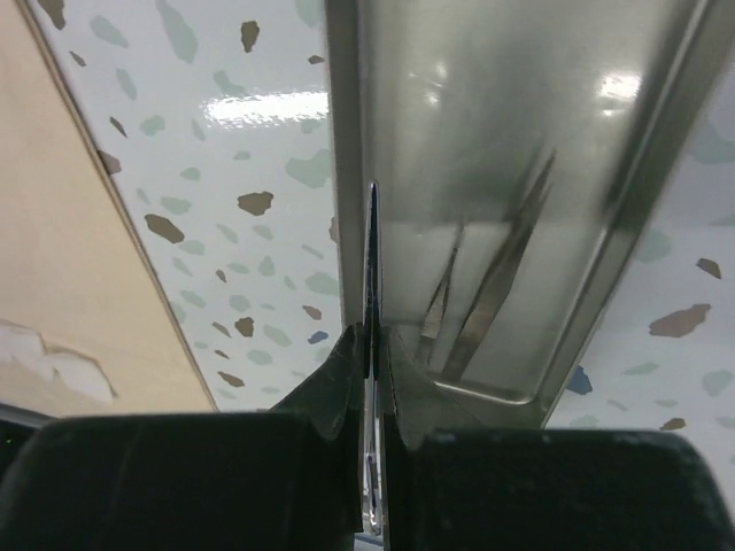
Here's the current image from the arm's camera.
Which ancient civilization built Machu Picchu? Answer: The Inca
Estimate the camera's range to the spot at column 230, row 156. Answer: 17.9 centimeters.
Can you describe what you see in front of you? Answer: A grey metal tray sits on a white speckled surface, with two slim, pointed metal tools lying inside it. My dark gripper jaws are in the foreground with another slender, shiny metal tool between them. On the left is a flat beige sheet with a ragged white patch near its edge.
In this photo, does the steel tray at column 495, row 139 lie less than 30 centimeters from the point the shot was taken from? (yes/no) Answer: yes
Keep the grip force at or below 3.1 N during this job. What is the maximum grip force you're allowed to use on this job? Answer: 3.1 N
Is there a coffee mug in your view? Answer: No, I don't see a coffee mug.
